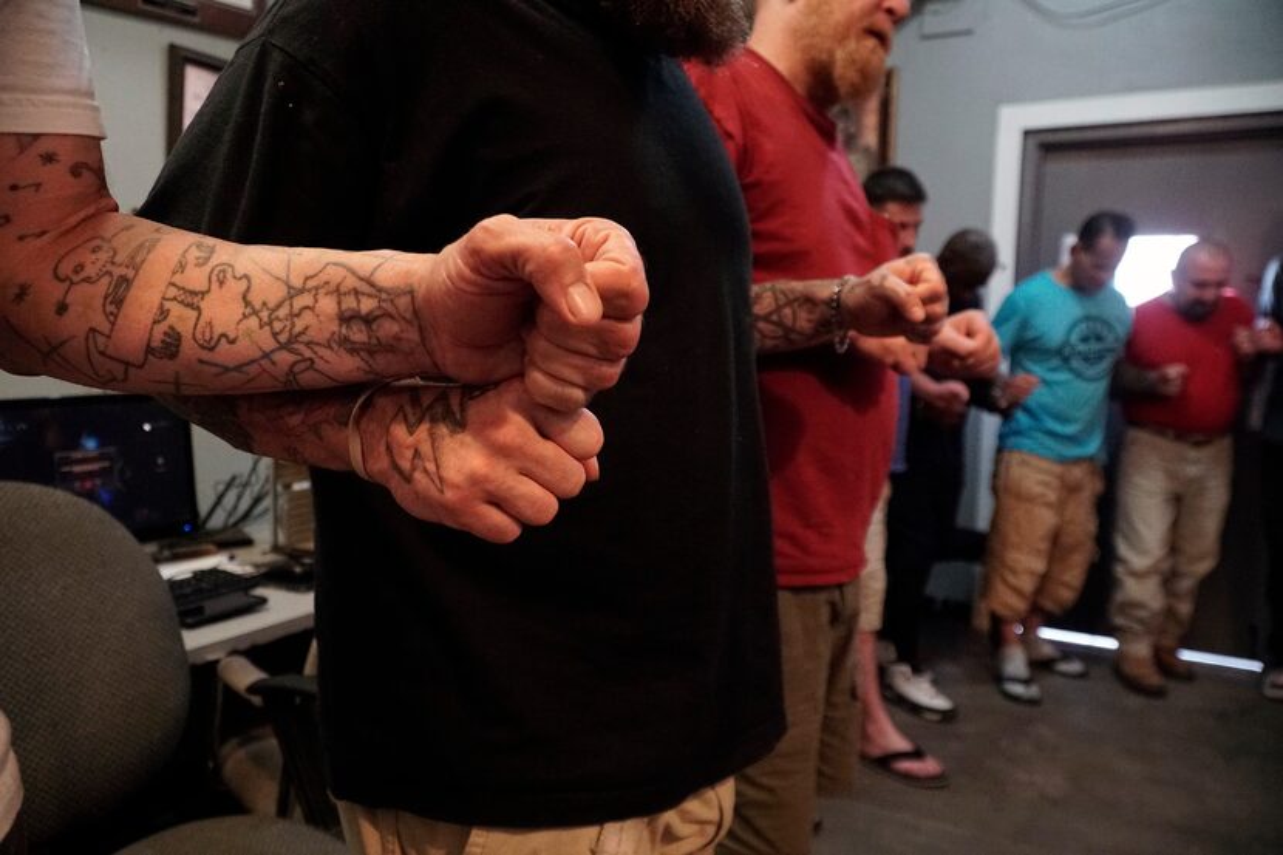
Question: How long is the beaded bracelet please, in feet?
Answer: ~0.3 feet

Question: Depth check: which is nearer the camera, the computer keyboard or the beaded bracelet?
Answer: The beaded bracelet

